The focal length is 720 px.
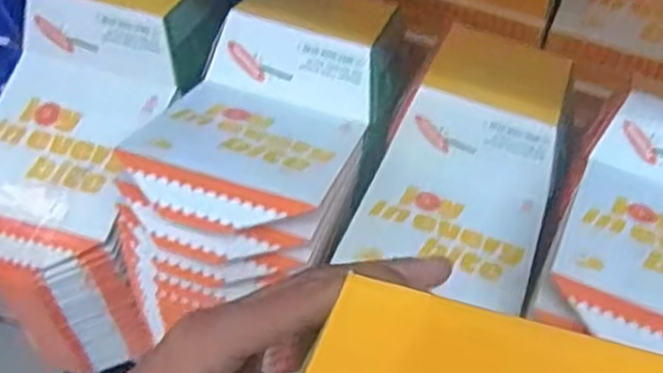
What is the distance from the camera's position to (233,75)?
45.7cm

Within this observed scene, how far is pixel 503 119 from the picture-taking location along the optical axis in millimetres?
439

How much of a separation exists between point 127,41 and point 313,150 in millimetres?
156

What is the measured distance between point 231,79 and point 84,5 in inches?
4.06

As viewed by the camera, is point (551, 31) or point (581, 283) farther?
point (551, 31)

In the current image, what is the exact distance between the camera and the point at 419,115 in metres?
0.447

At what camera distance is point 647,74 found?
57.5cm

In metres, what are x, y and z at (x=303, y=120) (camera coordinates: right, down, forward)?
(-0.015, -0.039, 0.435)

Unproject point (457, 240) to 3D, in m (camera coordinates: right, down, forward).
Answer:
(0.074, 0.032, 0.413)

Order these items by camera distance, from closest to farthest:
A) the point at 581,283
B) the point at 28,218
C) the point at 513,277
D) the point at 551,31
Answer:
1. the point at 581,283
2. the point at 513,277
3. the point at 28,218
4. the point at 551,31

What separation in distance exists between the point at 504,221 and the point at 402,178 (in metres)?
0.070

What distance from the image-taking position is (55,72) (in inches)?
19.26

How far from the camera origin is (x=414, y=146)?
1.475 ft

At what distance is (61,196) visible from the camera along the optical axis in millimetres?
457

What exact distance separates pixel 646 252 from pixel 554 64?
28.4 centimetres

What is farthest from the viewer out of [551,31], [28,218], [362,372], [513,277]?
[551,31]

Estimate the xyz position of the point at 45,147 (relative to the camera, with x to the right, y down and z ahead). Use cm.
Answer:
(-17.3, -2.4, 47.1)

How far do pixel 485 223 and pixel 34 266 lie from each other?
10.67 inches

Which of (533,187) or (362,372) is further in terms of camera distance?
(533,187)

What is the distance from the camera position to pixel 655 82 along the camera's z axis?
573mm

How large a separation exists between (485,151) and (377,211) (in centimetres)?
8.0

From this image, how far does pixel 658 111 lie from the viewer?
1.318ft

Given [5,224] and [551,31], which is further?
[551,31]
